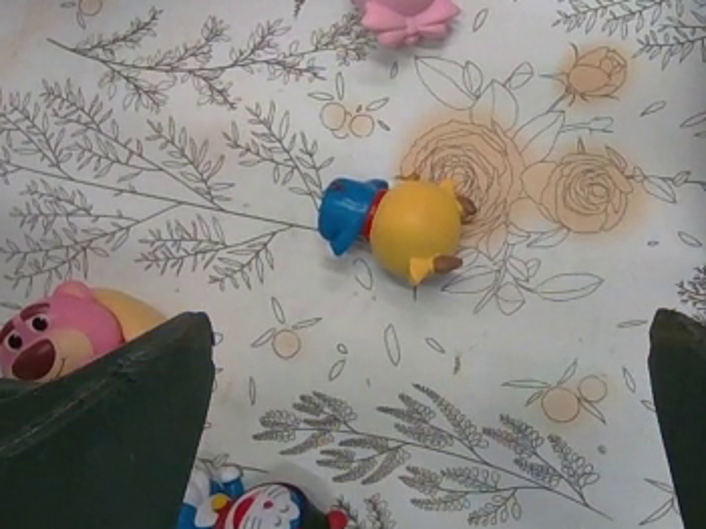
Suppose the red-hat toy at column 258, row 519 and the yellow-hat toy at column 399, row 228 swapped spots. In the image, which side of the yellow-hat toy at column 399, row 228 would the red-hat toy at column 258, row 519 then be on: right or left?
right
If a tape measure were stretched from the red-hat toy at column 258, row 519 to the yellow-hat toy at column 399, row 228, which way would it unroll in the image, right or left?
right
